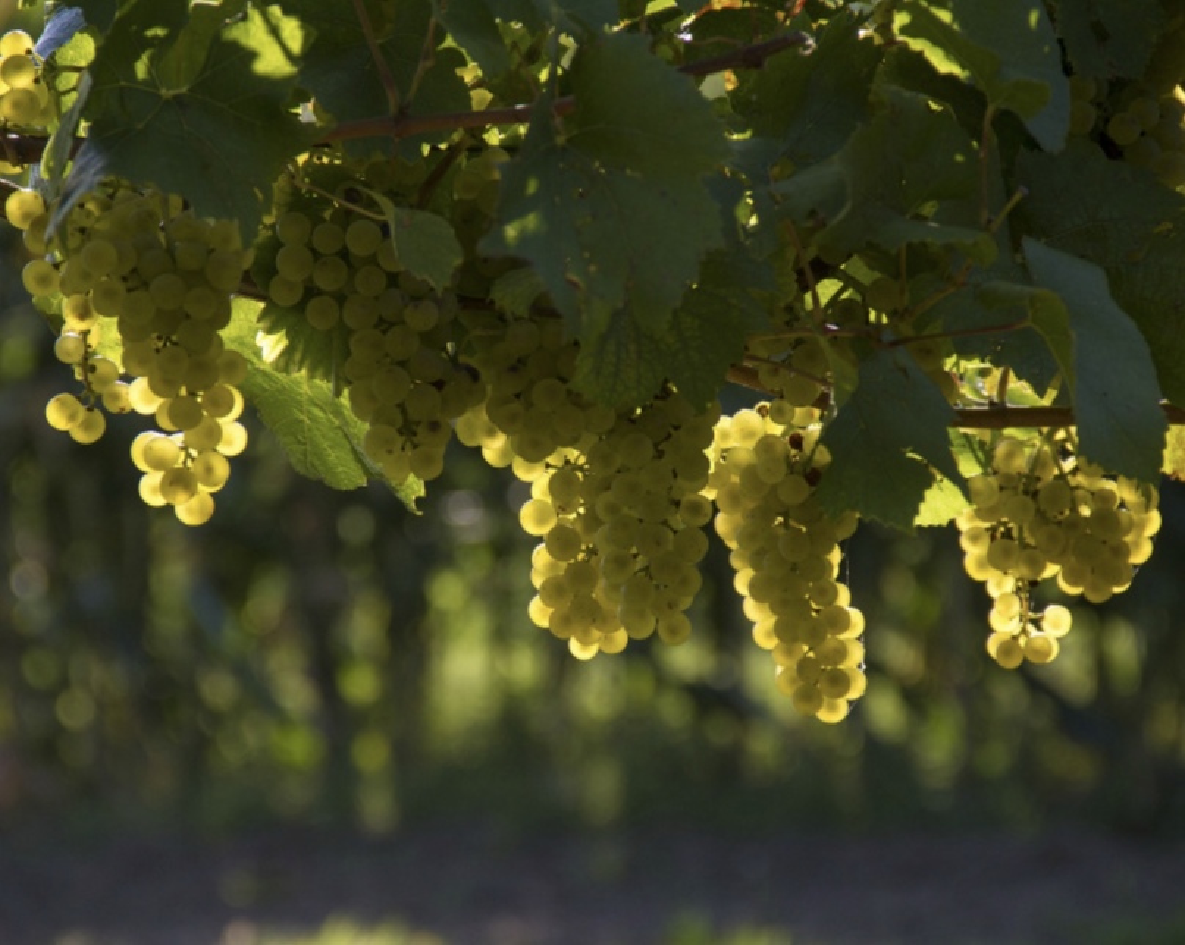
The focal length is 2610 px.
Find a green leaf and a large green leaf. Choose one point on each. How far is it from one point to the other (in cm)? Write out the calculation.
Green leaf: at (1106, 367), depth: about 107.7 cm
Large green leaf: at (614, 191), depth: about 105.0 cm
Difference across the image: about 21.5 cm
Depth difference = 107.7 - 105.0 = 2.7 cm
Total distance = sqrt(difference across the image^2 + depth difference^2) = sqrt(21.5^2 + 2.7^2) = 21.7 cm
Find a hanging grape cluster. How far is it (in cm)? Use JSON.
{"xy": [150, 326], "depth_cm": 110.2}
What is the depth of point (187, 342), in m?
1.10
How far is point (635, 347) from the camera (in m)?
1.10
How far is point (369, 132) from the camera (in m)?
1.10
